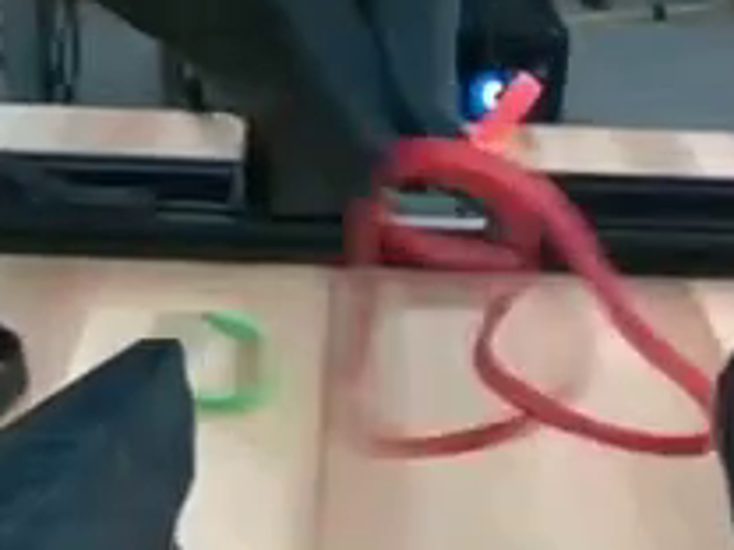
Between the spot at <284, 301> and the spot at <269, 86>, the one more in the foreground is the spot at <269, 86>.
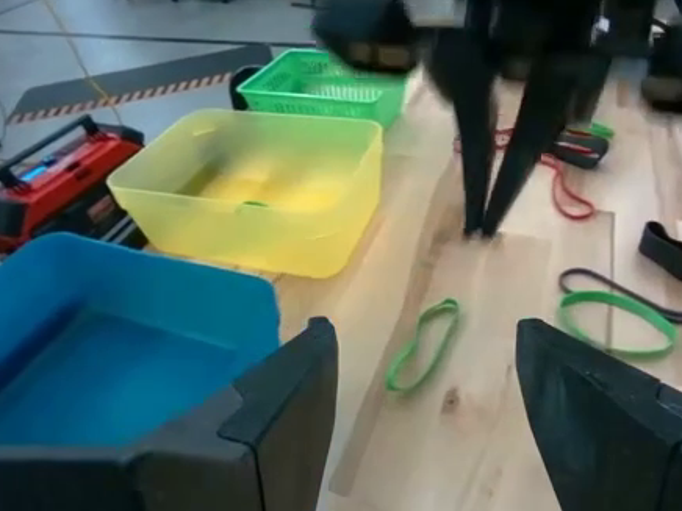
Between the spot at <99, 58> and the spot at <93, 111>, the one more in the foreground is the spot at <93, 111>.
